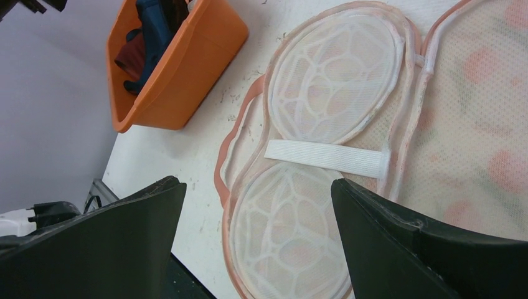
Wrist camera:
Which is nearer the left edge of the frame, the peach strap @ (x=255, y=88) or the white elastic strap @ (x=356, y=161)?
The peach strap.
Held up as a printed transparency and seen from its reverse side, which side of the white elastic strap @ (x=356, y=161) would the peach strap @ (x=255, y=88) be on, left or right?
Right.
